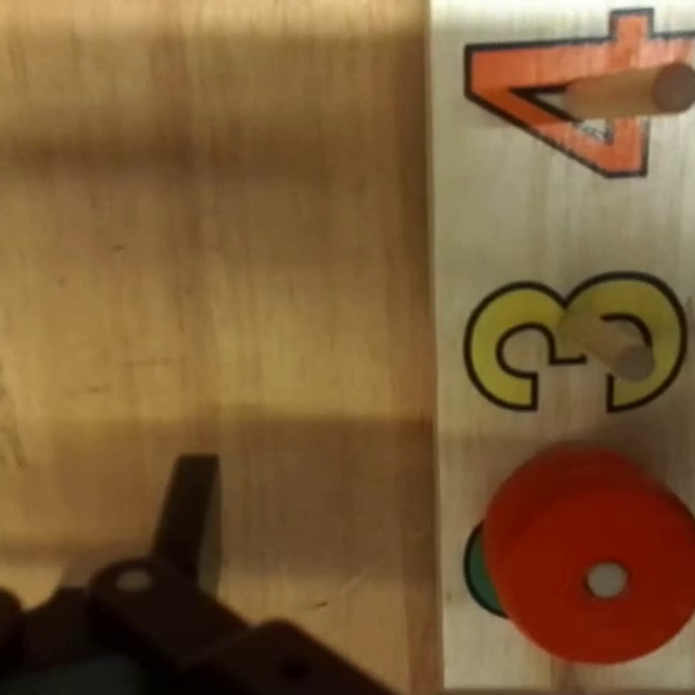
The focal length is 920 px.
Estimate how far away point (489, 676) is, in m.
0.20
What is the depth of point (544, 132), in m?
0.17
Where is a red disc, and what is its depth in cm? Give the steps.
Pixel: (585, 518)
Opposite edges: (519, 628), (662, 486)
Size in pixels = √((662 − 519)² + (628 − 486)²) = 202 px
Actual size ≈ 3.7 cm
Distance from the camera = focal length × actual size / size in pixels = 920 × 3.7 / 202 = 16.9 cm
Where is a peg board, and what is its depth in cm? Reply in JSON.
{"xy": [578, 207], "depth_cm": 17.5}
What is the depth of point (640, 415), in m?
0.18
